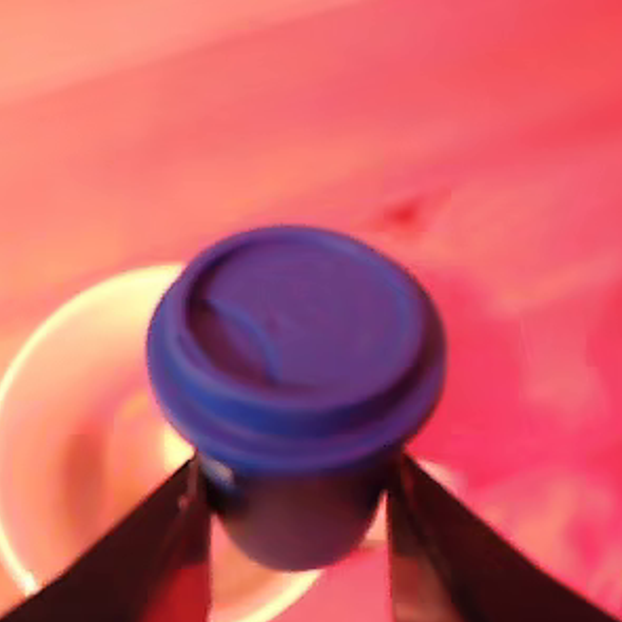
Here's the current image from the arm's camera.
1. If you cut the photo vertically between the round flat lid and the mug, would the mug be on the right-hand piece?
no
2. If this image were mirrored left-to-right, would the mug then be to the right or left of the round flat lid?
right
